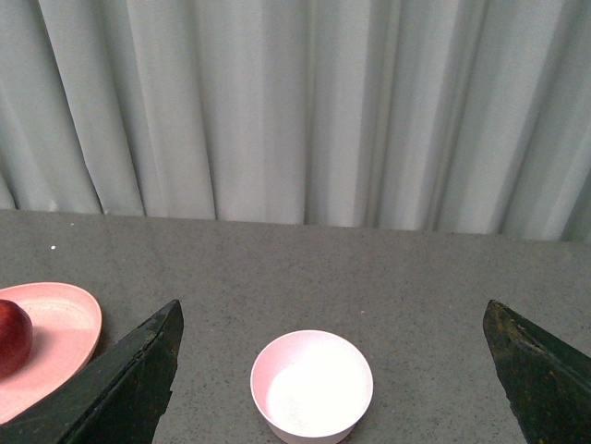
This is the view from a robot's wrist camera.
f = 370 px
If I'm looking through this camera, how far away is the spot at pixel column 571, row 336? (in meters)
0.480
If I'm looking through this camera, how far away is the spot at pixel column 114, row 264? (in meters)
0.604
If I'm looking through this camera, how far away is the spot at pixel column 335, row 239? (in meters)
0.675
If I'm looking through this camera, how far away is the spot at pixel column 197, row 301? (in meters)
0.529
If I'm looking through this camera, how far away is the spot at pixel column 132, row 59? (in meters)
0.590
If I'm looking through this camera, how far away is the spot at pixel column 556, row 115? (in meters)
0.619
